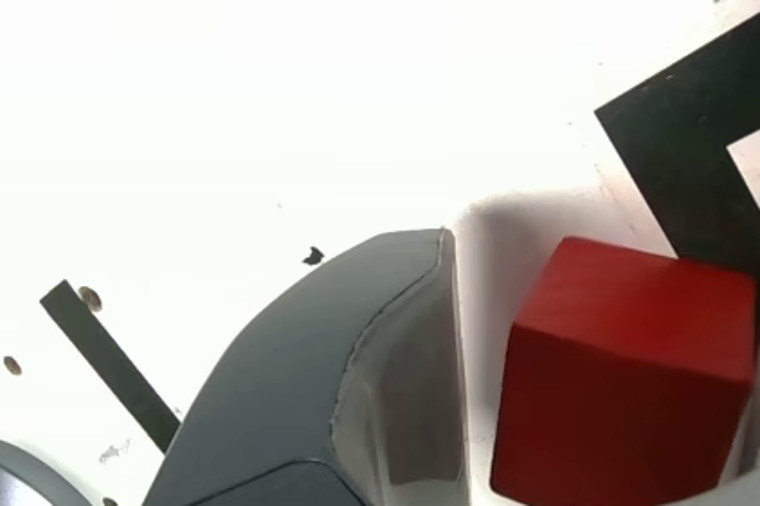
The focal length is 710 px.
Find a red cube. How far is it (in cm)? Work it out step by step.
Position in the image: (625, 379)
Opposite edges: (505, 361), (743, 411)
Size in pixels = sqrt((743 - 505)**2 + (411 - 361)**2) = 243 px
True size ~ 3.9 cm
Distance = focal length * true size / size in pixels = 710 * 3.9 / 243 = 11.4 cm
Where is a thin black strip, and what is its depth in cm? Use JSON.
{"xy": [110, 357], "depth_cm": 23.3}
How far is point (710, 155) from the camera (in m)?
0.133
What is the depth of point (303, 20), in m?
0.152
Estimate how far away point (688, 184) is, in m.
0.137
